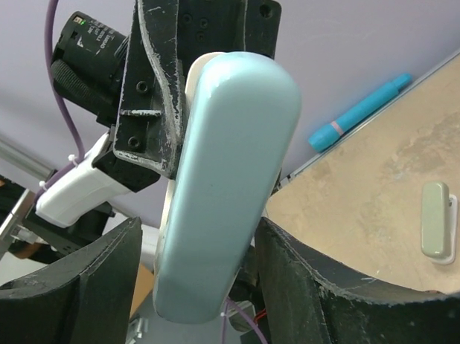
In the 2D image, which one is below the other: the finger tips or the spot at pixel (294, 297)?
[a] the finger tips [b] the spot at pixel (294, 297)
b
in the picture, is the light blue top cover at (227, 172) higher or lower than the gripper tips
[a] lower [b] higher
b
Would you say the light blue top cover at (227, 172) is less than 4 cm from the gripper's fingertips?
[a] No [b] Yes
a
